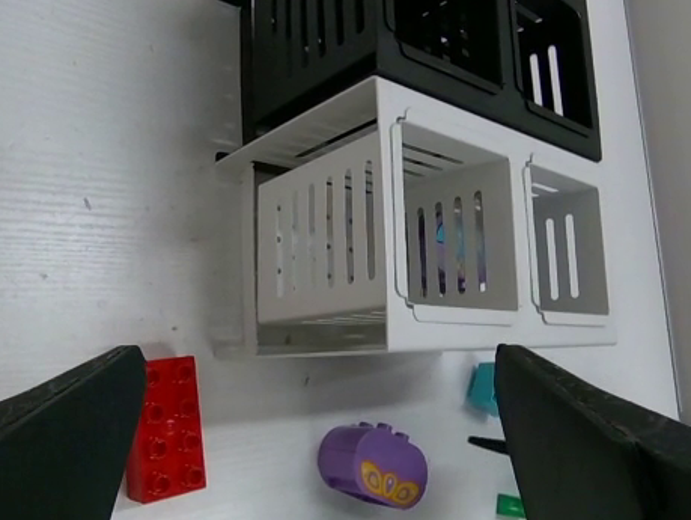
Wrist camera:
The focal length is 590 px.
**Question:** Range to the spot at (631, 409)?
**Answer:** I'd estimate 9.7 centimeters.

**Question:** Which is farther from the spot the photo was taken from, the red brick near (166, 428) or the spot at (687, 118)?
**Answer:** The spot at (687, 118) is the farther one.

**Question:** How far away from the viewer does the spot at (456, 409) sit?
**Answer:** The depth is 43.1 centimeters.

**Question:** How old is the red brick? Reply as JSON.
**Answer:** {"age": null, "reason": "can't tell from the photo"}

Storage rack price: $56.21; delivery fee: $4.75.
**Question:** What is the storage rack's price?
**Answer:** $56.21

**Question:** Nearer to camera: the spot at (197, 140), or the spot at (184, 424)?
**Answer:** The spot at (184, 424), it seems.

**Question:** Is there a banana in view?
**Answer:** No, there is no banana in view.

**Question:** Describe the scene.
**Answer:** A white slotted organizer and a black one sit side by side on a pale surface, with open compartments facing the camera. Below them are a red toy brick, a purple rounded piece with a yellow-orange wing pattern, and a few teal and green items. Two dark gripper fingers reach in from the lower corners.

